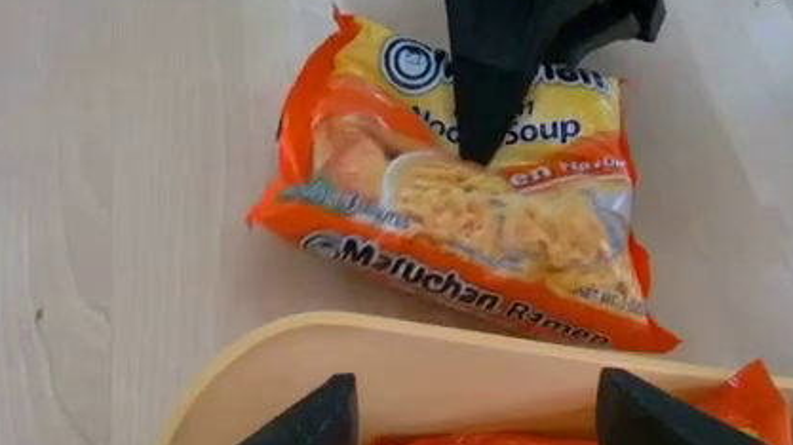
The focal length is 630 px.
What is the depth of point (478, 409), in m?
0.15
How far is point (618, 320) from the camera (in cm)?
20.2
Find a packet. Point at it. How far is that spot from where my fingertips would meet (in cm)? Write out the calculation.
Where the fingertips would meet: pixel (475, 410), depth: about 10.9 cm
Packet: pixel (501, 238), depth: about 20.0 cm
Forward = object depth - fingertip depth = 20.0 - 10.9 = 9.1 cm
Right of the fingertips: about 1.7 cm
Down from the fingertips: about -3.9 cm
Straight-line distance = sqrt(forward^2 + right^2 + down^2) = sqrt(9.1^2 + 1.7^2 + (-3.9)^2) = 10.0 cm
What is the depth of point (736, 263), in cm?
27.1
